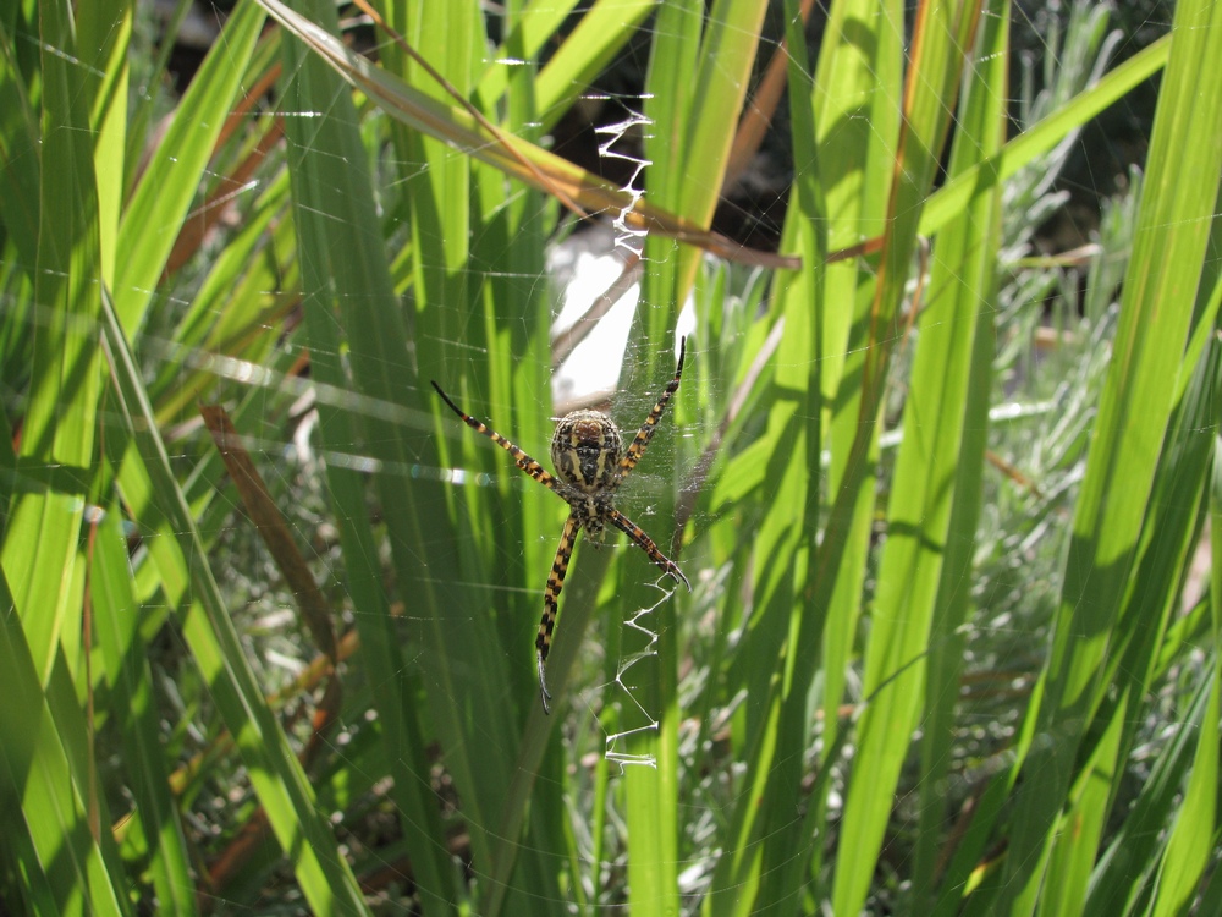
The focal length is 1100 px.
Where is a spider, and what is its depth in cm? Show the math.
Position in the image: (583, 495)
Opposite edges: (550, 712), (682, 341)
Size in pixels = sqrt((682 - 550)^2 + (712 - 341)^2) = 394 px
True size ≈ 5.9 cm
Depth = focal length * true size / size in pixels = 1100 * 5.9 / 394 = 16.5 cm
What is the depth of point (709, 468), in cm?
14.3
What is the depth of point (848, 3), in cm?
12.6
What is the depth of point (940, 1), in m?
0.122
